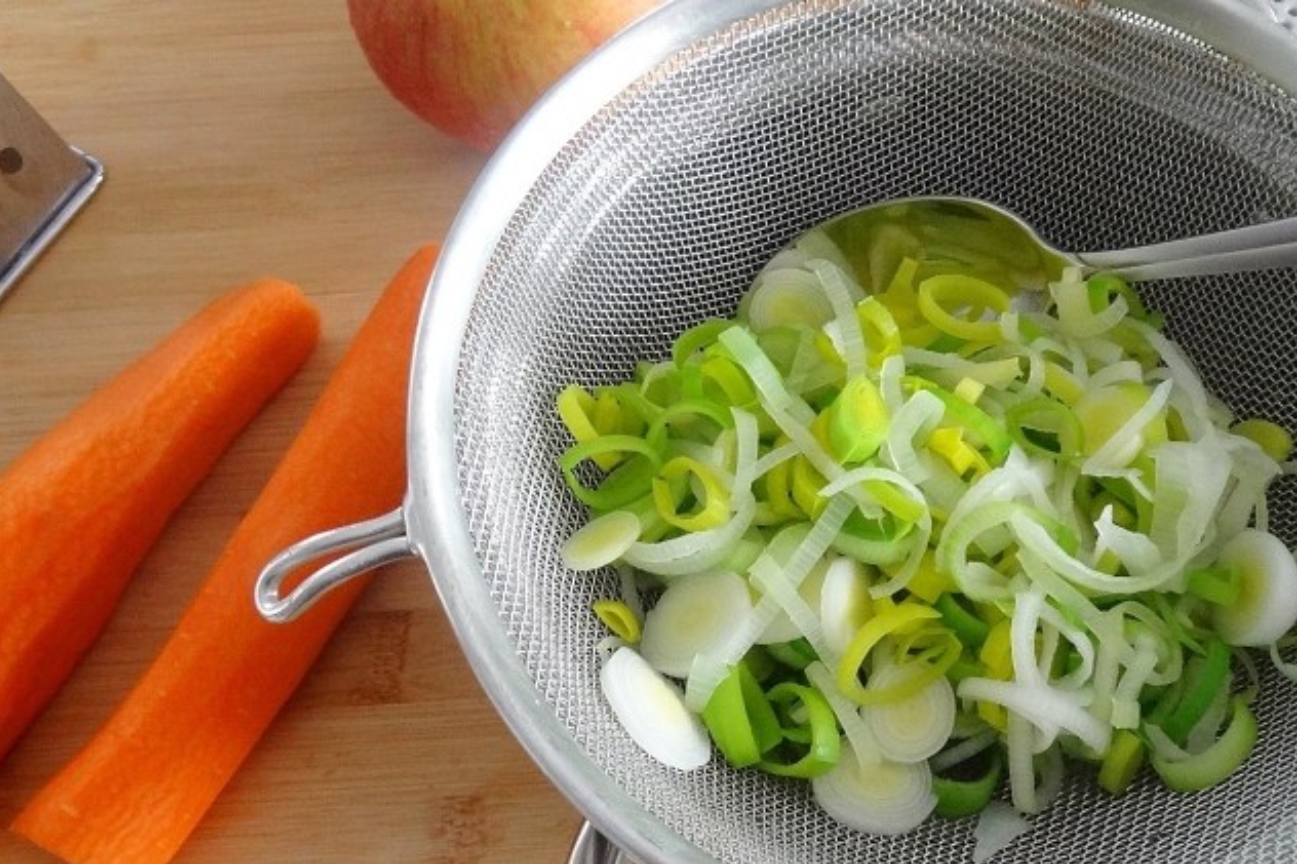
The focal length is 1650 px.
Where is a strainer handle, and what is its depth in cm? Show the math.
Location: (333, 573)
Edge pixels: (255, 600), (403, 526)
Span in the image = √((403 - 255)² + (600 - 526)²) = 165 px
Real span ≈ 2.7 cm
Distance from the camera = focal length × real span / span in the image = 1650 × 2.7 / 165 = 27.0 cm
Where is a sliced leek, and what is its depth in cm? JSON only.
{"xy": [945, 538], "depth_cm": 29.7}
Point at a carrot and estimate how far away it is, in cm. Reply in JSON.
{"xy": [230, 635], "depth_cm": 32.0}
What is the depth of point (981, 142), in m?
0.340
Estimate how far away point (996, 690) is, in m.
0.293
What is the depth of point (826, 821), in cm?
30.0
